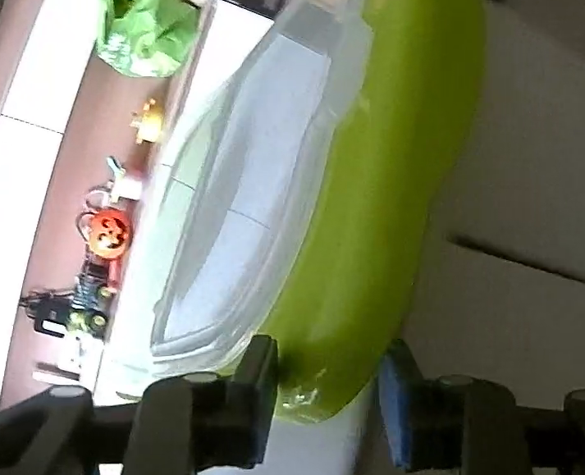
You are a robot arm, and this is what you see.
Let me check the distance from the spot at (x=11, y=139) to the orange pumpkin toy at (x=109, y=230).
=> Roughly 1.4 feet.
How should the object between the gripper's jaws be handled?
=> Grip it gently by its rim and keep it level so it doesn't bend or tip.
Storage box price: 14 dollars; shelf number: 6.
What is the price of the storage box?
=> 14 dollars
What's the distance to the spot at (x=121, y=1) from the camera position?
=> Roughly 5.8 feet from the viewpoint.
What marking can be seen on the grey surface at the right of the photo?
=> A thin dark line
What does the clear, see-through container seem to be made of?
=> Clear plastic
